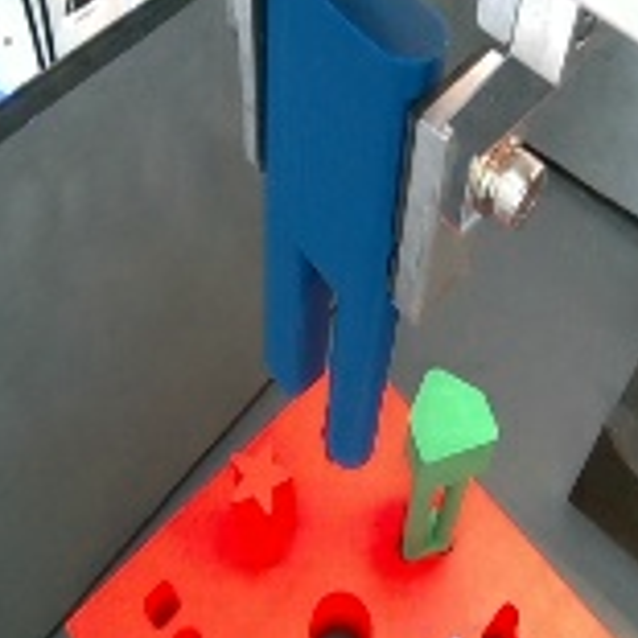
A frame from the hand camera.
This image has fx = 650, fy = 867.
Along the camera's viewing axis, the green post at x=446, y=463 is 31.0 cm out.
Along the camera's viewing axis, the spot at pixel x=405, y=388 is 50.5 cm out.
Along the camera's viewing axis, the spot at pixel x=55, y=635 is 41.3 cm out.
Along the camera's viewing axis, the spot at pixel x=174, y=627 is 36.5 cm out.
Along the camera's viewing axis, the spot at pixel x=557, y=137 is 61.4 cm out.
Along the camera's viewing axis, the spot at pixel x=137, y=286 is 44.0 cm out.
